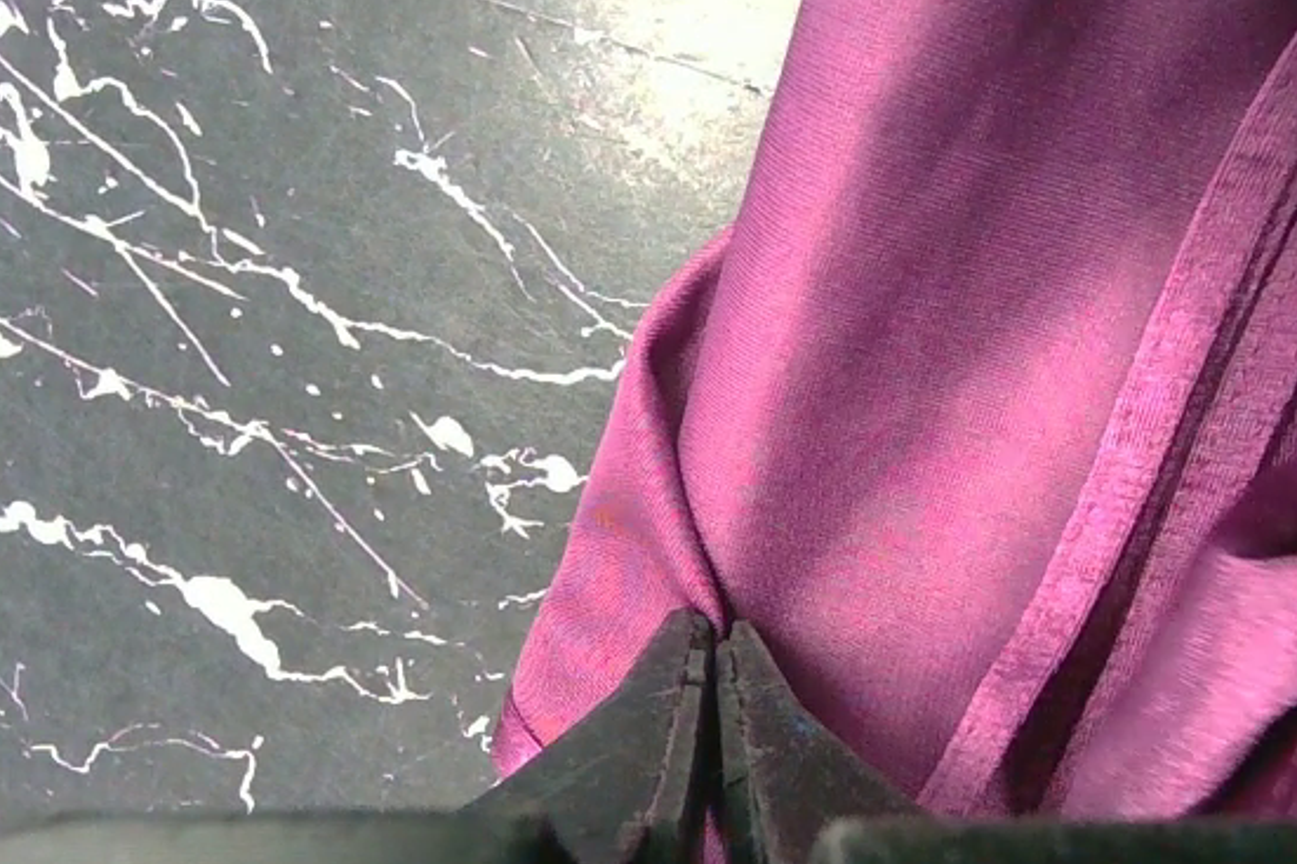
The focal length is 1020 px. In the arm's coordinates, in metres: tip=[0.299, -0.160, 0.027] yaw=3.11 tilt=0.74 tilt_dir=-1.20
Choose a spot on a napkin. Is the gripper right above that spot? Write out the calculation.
Napkin: pixel (973, 363)
Where the gripper would land: (747, 603)
Offset right in the image ~ 0.036 m
Offset up in the image ~ 0.040 m
Image right, in the arm's axes = (cos(yaw), sin(yaw)) = (cos(3.11), sin(3.11)) = (-1.000, 0.032)
Image up, in the arm's axes = (-sin(yaw), cos(yaw)) = (-0.032, -1.000)
Move = offset right * image right + offset up * image up = 0.036 * (-1.000, 0.032) + 0.040 * (-0.032, -1.000) = (-0.037, -0.039) m
New position = tip + move = (0.299, -0.160) + (-0.037, -0.039) = (0.262, -0.199) m
Length of the move = sqrt((-0.037)**2 + (-0.039)**2) = 0.054 m
Lined up (within 0.02 m)? 0.054 >= 0.02, so no
